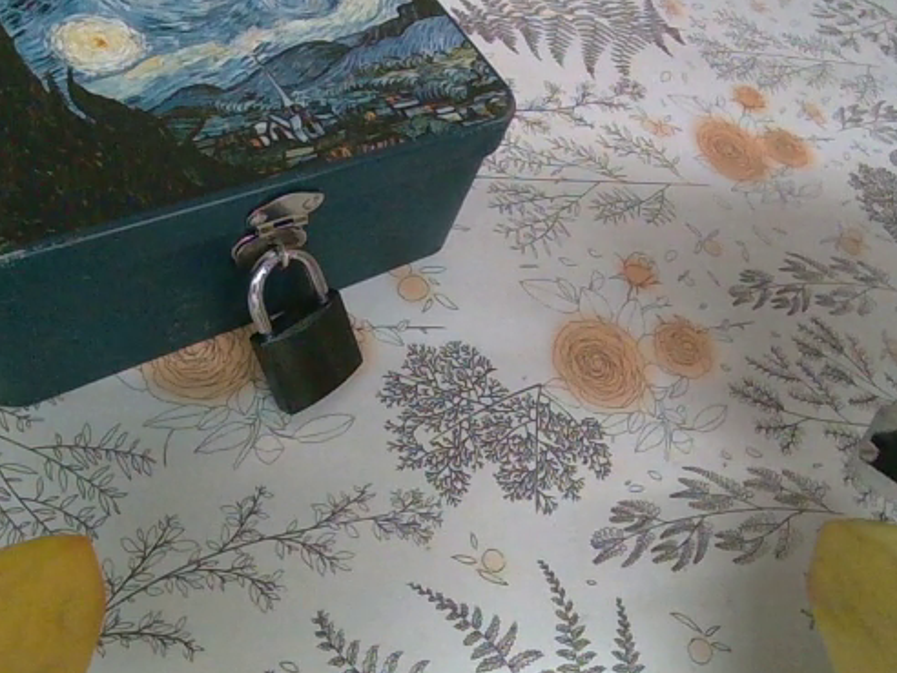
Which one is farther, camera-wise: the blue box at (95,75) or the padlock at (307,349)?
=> The padlock is the farther one.
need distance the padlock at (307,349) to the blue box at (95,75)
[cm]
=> Close to 9 centimeters.
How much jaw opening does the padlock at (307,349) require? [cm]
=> It's about 3 centimeters across.
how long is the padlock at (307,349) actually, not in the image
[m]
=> 0.05 meters end to end.
